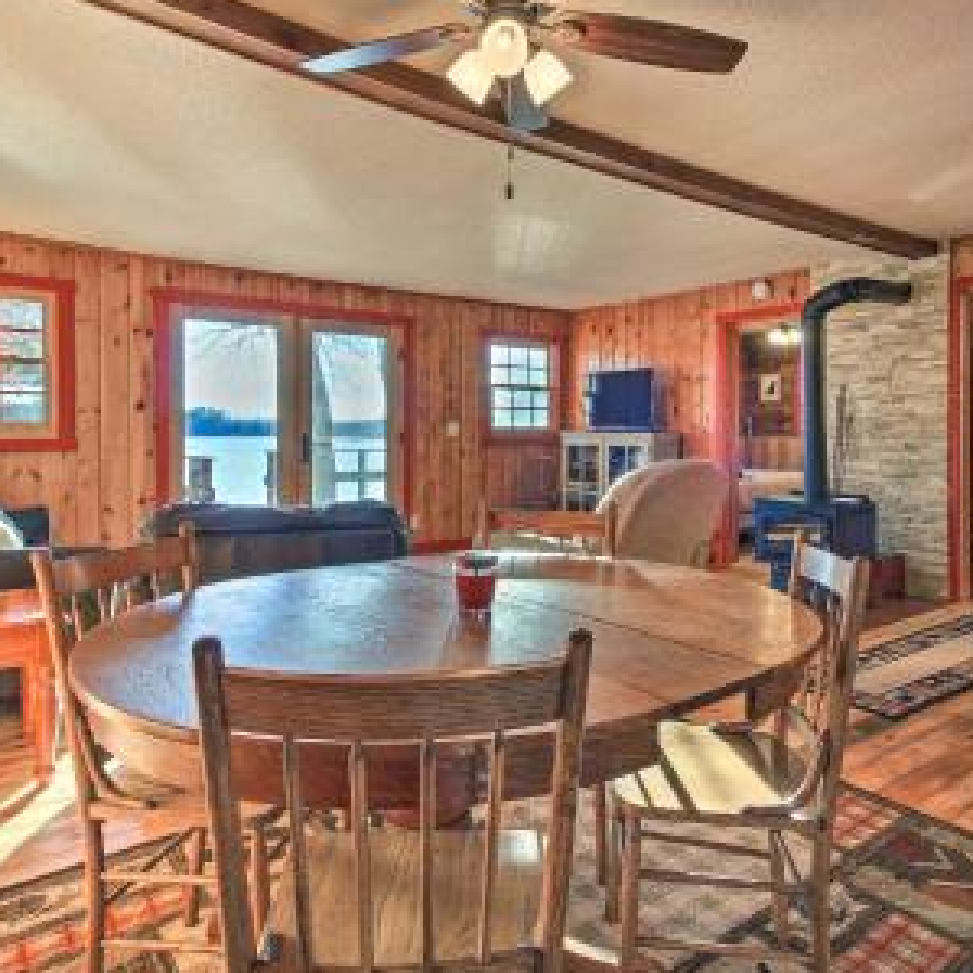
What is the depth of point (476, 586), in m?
1.66
